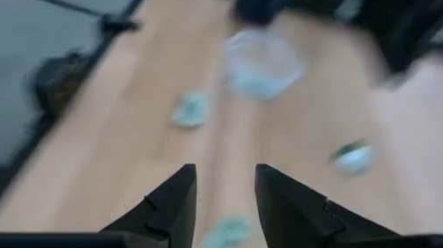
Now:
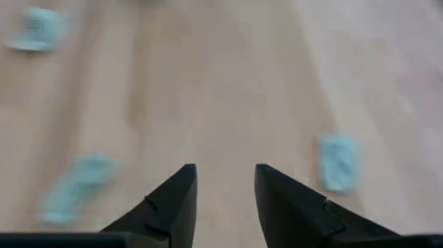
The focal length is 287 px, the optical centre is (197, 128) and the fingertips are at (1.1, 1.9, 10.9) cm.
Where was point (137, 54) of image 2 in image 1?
[257, 134]
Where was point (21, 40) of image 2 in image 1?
[179, 116]
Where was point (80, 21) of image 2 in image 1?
[218, 105]
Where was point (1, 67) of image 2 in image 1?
[165, 136]
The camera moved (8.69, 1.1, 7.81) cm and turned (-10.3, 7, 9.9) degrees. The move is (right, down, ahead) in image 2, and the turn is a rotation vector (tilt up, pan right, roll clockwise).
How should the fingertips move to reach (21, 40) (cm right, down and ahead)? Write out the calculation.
Same point in image 1: (179, 116)
Lens distortion: small
Corrected for the turn = (179, 116) rotated by (10.3, -7, -9.9) degrees = (136, 69)
Disparity in x = 136 − 21 = 115 px
Pixels from centre = 136 − 197 = -61 px
Depth = (focal length × move right − pixels from centre × move ahead) ÷ disparity = (287 × 8.69 − (-61) × 7.81) ÷ 115 = (2494.03 − (-476.41)) ÷ 115 = 2970.44 ÷ 115 = 25.8 cm
Right of the camera ≈ -16.0 cm
Down from the camera ≈ -8.1 cm
From the fingertips = (right, down, depth) − fingertips = (-16.0, -8.1, 25.8) − (1.1, 1.9, 10.9) = (-17.1, -10.0, 14.9) cm
Would the fingertips close on that exact spot? no
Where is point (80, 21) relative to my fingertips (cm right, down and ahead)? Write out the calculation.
Same point in image 1: (218, 105)
Lens distortion: small
Corrected for the turn = (218, 105) rotated by (10.3, -7, -9.9) degrees = (174, 52)
Disparity in x = 174 − 80 = 94 px
Pixels from centre = 174 − 197 = -23 px
Depth = (focal length × move right − pixels from centre × move ahead) ÷ disparity = (287 × 8.69 − (-23) × 7.81) ÷ 94 = (2494.03 − (-179.63)) ÷ 94 = 2673.66 ÷ 94 = 28.4 cm
Right of the camera = (x − centre x) × depth ÷ focal length = (80 − 197) × 28.4 ÷ 287 = -11.6 cm
Down from the camera = (y − centre y) × depth ÷ focal length = (21 − 128) × 28.4 ÷ 287 = -10.6 cm
From the fingertips = (right, down, depth) − fingertips = (-11.6, -10.6, 28.4) − (1.1, 1.9, 10.9) = (-12.7, -12.5, 17.5) cm
Would the fingertips close on that exact spot? no
